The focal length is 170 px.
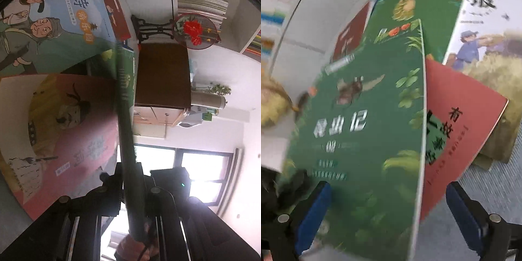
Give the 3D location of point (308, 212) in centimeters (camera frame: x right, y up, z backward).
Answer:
(-4.5, -4.4, -7.4)

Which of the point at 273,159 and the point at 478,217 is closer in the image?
the point at 478,217

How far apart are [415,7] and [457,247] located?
271 mm

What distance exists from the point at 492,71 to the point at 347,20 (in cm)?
47.6

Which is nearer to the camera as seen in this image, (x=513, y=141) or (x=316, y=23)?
(x=513, y=141)

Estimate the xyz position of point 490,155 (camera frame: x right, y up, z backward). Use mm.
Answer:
(77, -19, -112)

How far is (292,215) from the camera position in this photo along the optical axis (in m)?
0.07

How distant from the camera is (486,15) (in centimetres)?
11.8

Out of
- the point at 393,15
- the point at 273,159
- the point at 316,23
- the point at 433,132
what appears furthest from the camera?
the point at 273,159

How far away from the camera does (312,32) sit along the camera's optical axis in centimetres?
44.2

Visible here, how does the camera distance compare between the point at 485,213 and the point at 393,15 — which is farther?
the point at 393,15

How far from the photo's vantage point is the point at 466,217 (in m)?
0.08

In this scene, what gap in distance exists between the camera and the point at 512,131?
102 millimetres

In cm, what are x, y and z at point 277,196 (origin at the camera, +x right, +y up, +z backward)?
(-10.4, -5.9, -11.8)

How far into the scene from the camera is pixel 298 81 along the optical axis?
56.0 centimetres

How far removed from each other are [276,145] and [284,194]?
2135 millimetres

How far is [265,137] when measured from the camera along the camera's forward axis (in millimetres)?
1697

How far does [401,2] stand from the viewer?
0.18 meters

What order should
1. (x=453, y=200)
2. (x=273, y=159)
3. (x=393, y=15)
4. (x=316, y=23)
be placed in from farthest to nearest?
(x=273, y=159) > (x=316, y=23) > (x=393, y=15) > (x=453, y=200)

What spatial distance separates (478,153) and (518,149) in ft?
0.12

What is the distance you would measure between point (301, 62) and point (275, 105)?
193 mm

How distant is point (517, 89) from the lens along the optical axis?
10.1 centimetres

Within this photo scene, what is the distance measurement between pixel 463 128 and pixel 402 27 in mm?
144
